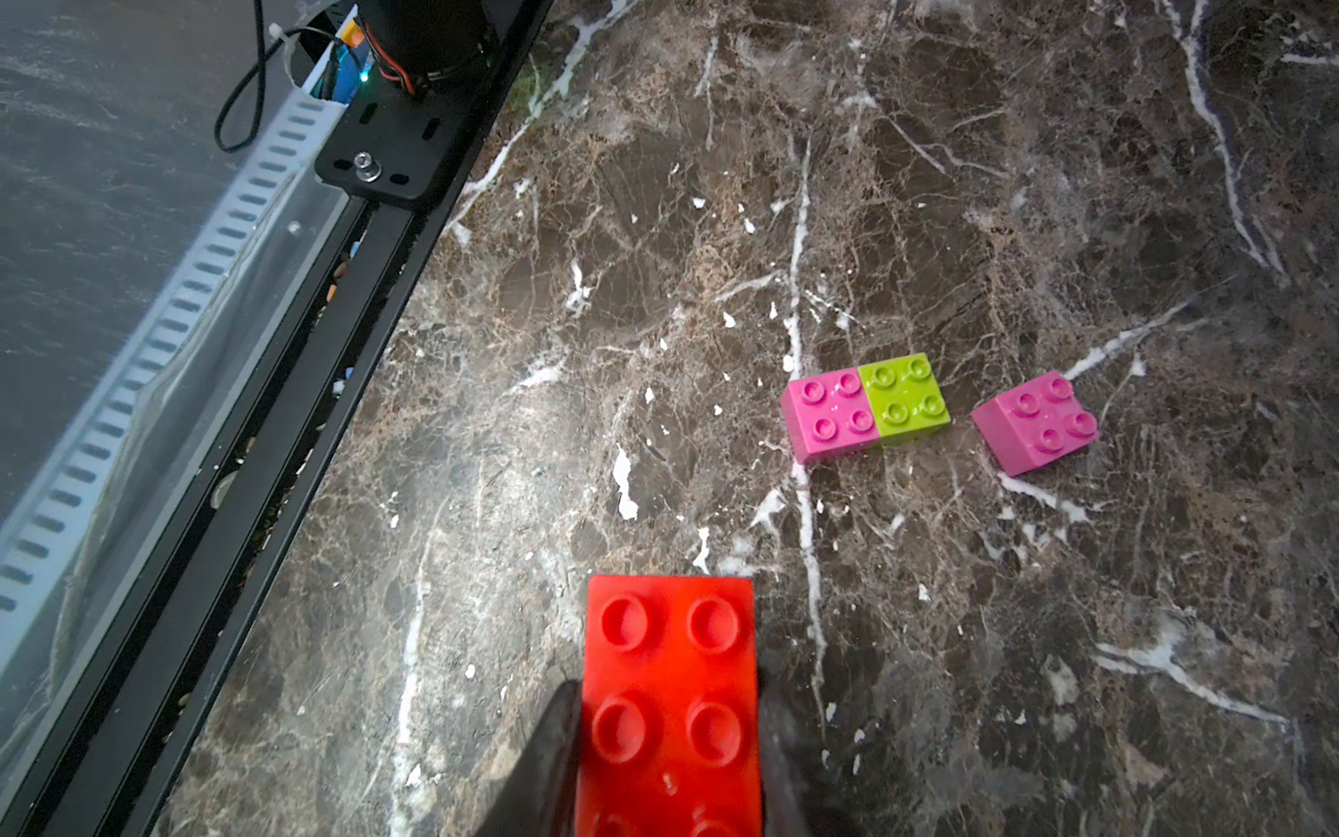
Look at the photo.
> Suppose the camera were aimed squarely at the pink brick seen at (1034, 423). Which way, right or left, should it pan to center the red toy brick seen at (667, 777)?
left
> If you listed the objects in the order a Hebrew reader scans a line, which comes last, the red toy brick seen at (667, 777) or the green block seen at (909, 405)?
the red toy brick
> If this photo were printed on thin paper and viewed from the printed side, on which side would the pink brick seen at (1034, 423) be: left or right?
right
> If a sonar at the camera pinged, whose echo would come back last, the red toy brick seen at (667, 777) or the green block seen at (909, 405)?
the green block
> A list sorted from nearest to farthest from the camera puts the red toy brick seen at (667, 777) before the green block seen at (909, 405). Is that order wrong or correct?
correct
